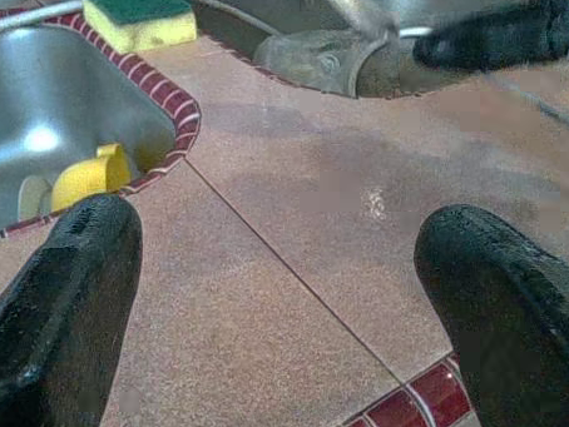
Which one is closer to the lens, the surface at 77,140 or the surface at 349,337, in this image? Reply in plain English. The surface at 349,337, by the look of it.
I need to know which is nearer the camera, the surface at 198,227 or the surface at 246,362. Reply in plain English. The surface at 246,362, I think.
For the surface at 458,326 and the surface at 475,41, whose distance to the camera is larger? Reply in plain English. The surface at 475,41 is deeper.
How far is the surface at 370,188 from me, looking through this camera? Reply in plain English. About 25.6 cm from the camera.
